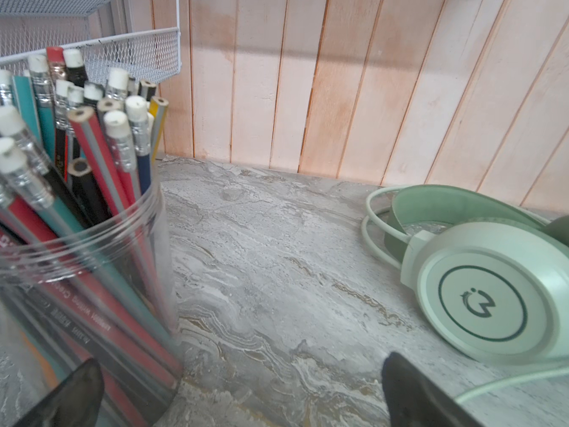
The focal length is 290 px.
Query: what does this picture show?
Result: a clear container full of pencils and a pair of pale green headphones sit on a grey marbled surface in front of a wood-plank wall.
Query: Which of the spot at (498,73) and the spot at (250,331) is at the front, depth-wise?
Result: The spot at (250,331), I think.
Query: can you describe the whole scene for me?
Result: on the left, a clear plastic container is packed with pencils, many with white erasers, and a white wire mesh basket or rack is behind it. on the right, pale green headphones with a cable rest on a grey marbled surface. the wall behind is made of light pinkish wood planks, and two dark gripper tips poke in at the bottom.
